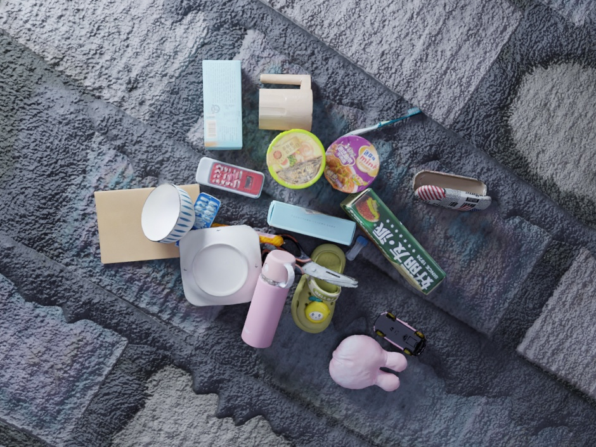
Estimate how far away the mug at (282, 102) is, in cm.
116.2
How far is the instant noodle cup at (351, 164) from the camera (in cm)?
117.0
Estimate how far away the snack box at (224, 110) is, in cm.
115.6
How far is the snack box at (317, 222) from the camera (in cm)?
118.3
